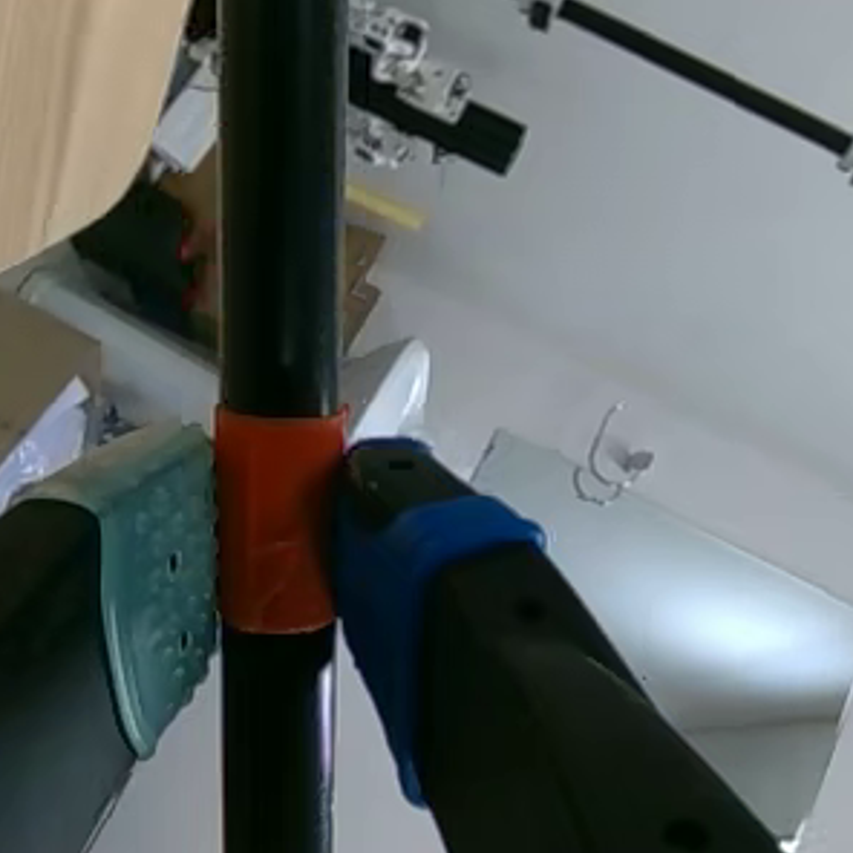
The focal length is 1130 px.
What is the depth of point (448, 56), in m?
1.859
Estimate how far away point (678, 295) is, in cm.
211.7
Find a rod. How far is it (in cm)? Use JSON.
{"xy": [283, 136], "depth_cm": 10.2}
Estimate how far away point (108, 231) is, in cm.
217.7
